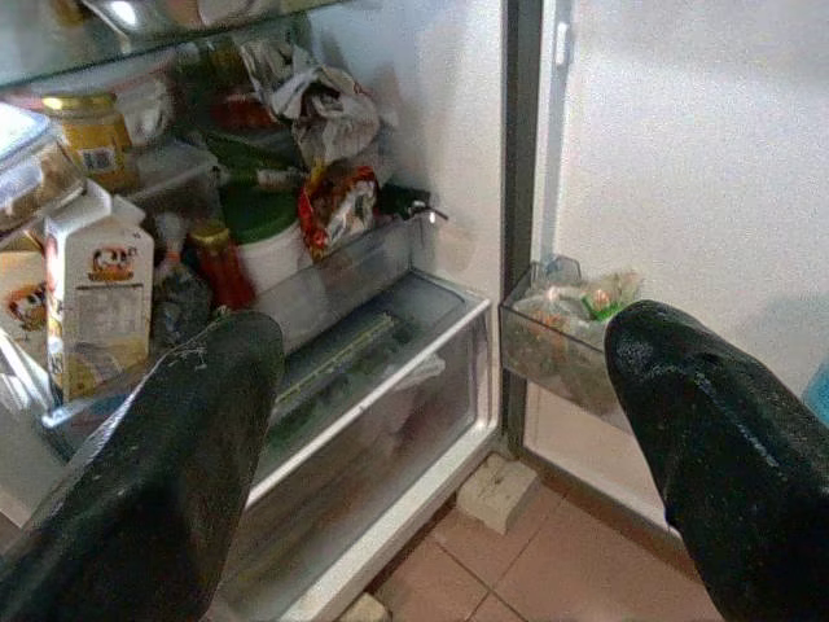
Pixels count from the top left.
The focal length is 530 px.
Lengthwise, the milk carton located at (99, 253) comes in at around 184 mm.
The green lid located at (257, 214) has a width of 78 mm.
Of the small block located at (364, 603) and the milk carton located at (99, 253), the shallower in depth is the milk carton.
In camera coordinates, the green lid located at (257, 214) has a depth of 591 mm.
In camera coordinates, the fridge located at (649, 136) has a depth of 452 mm.
